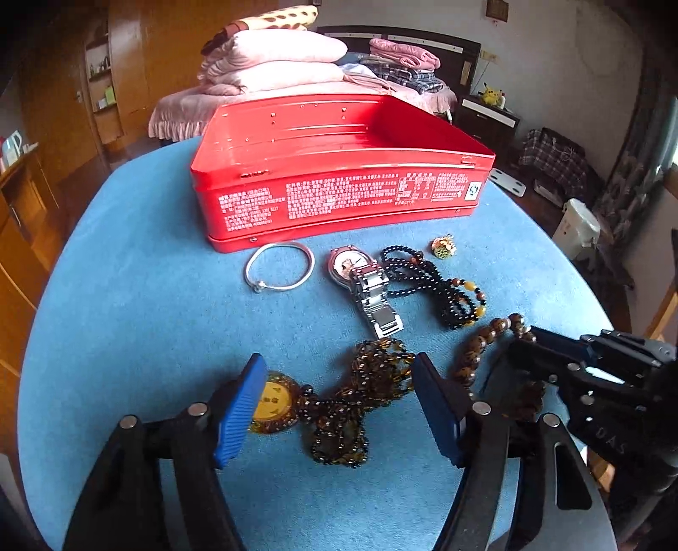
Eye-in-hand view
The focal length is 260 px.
The round gold pendant located at [271, 402] is at a depth of 11.6 centimeters.
Pixel [330, 312] is at a depth of 15.4 centimeters.
The steel watch located at [364, 284] is at a depth of 14.3 centimeters.
Pixel [393, 245] is at a depth of 19.3 centimeters.
